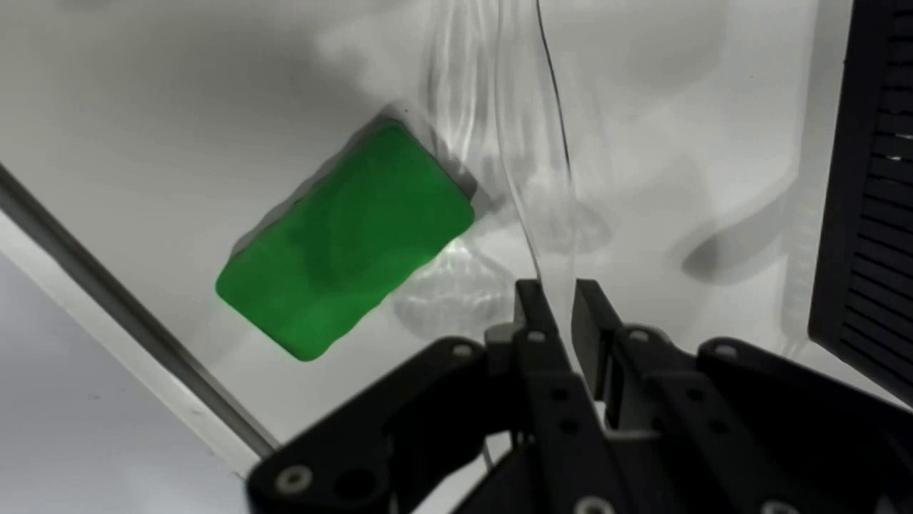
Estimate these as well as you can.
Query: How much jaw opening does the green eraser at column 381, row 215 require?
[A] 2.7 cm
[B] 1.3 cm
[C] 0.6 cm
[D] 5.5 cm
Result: D
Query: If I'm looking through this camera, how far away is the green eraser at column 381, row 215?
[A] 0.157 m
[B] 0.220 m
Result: B
